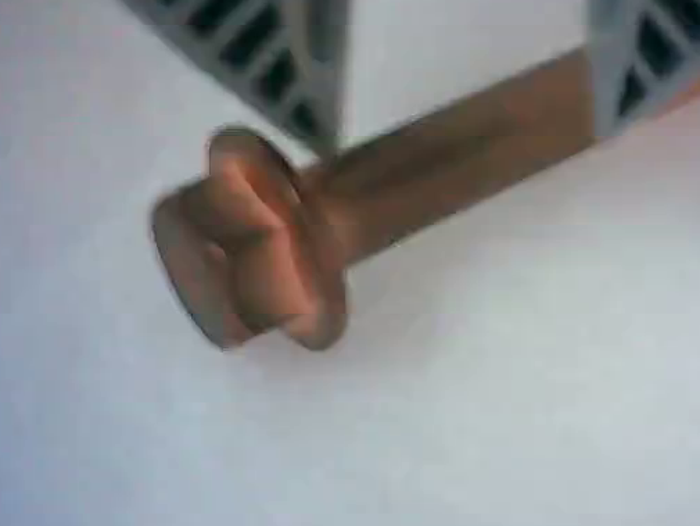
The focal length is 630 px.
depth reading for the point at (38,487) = 183 mm
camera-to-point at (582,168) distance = 134 mm
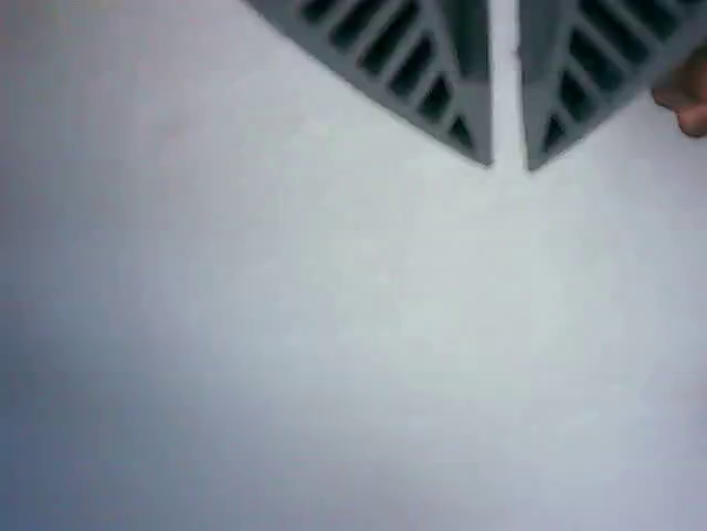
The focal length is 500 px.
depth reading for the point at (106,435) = 163 mm
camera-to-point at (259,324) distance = 183 mm
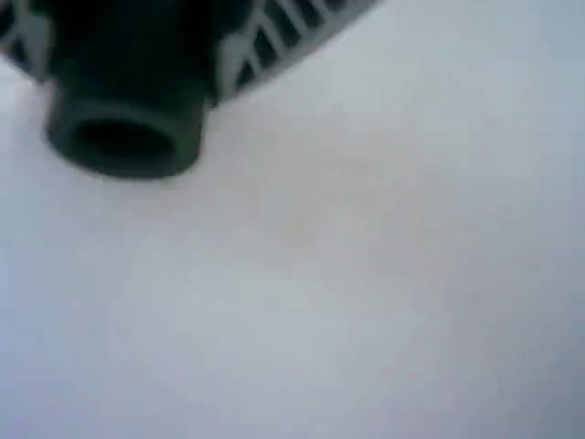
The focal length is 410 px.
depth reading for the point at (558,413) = 167 mm
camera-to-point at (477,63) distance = 132 mm
